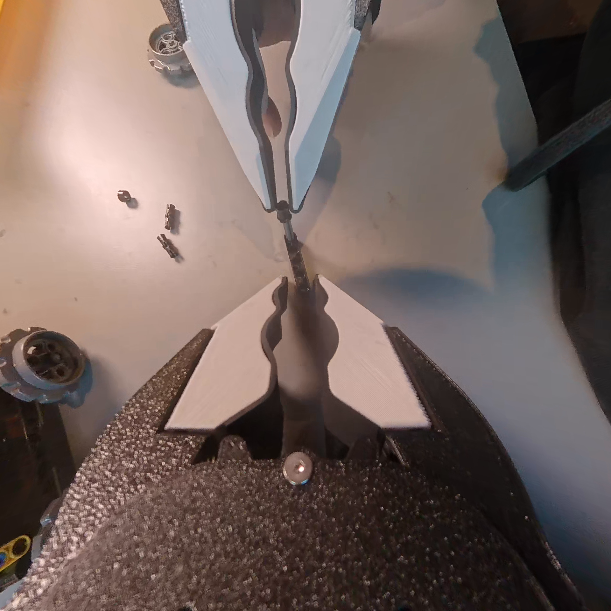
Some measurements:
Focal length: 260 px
Between the spot at (280, 228) and the small black pin at (282, 211), the one that comes first in depth is the small black pin at (282, 211).
Seen from the camera, of the separate grey wheel at (167, 46) and the spot at (250, 52) the further one is the separate grey wheel at (167, 46).
The distance from the thin axle at (298, 261) to the small black pin at (282, 211) is 34 mm.
